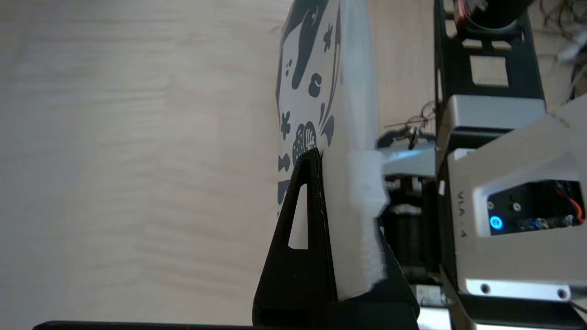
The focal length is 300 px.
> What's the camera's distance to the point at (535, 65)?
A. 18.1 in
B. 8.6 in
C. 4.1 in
A
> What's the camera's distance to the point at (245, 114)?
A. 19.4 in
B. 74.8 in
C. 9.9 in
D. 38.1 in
C
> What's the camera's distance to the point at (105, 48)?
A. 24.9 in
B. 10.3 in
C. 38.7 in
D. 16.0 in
B
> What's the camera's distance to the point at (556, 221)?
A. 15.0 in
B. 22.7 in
A
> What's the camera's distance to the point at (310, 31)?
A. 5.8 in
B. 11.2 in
A
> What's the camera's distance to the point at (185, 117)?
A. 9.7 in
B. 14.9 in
A
